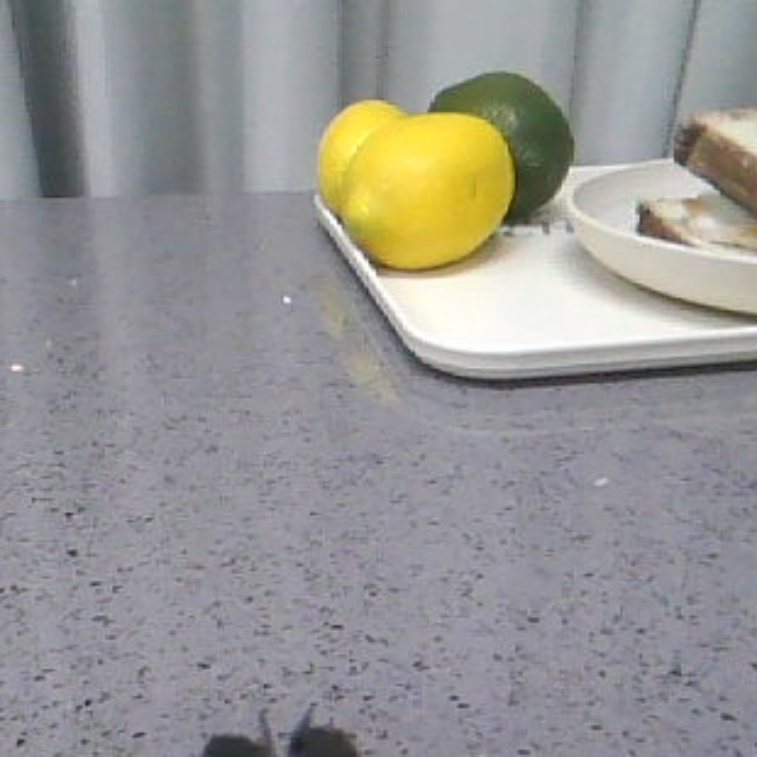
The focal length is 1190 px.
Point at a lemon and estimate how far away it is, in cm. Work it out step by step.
Location: (431, 181)
Endpoints: (343, 190), (511, 190)
Span in pixels = 511 - 343 = 168 px
True span: about 7.3 cm
Depth = focal length * true span / span in pixels = 1190 * 7.3 / 168 = 51.7 cm
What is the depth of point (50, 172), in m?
0.69
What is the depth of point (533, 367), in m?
0.40
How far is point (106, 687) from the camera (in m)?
0.26
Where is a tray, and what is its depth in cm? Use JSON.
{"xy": [528, 306], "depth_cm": 47.5}
